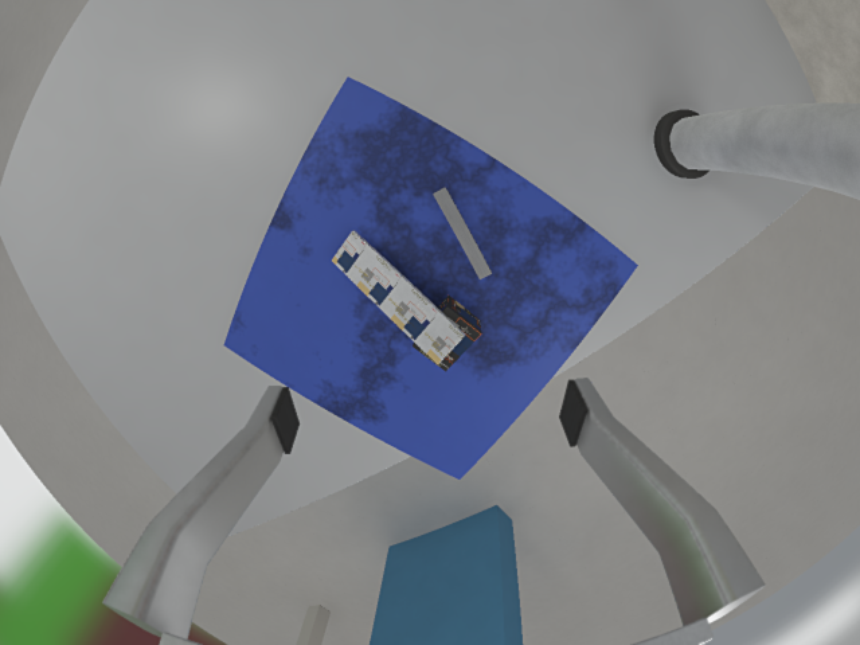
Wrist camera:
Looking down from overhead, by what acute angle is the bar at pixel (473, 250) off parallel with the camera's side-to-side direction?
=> 61°
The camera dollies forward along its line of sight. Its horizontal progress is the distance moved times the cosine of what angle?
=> 68°
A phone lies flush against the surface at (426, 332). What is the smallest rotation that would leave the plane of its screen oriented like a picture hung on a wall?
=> 72°
